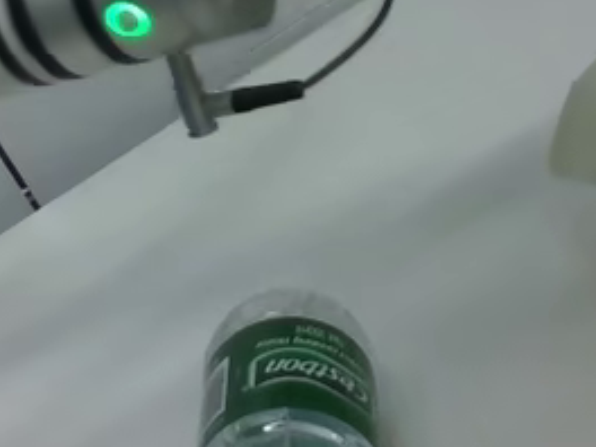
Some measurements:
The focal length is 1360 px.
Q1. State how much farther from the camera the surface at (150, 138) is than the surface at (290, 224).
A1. Roughly 0.209 metres.

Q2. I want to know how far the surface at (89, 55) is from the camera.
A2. Roughly 0.439 metres.

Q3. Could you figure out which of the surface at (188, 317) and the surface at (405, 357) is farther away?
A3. The surface at (188, 317).

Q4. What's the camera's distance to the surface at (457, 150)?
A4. Roughly 0.650 metres.

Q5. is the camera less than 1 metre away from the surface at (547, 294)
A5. Yes.

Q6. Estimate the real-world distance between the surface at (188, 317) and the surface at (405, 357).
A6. Roughly 0.145 metres.

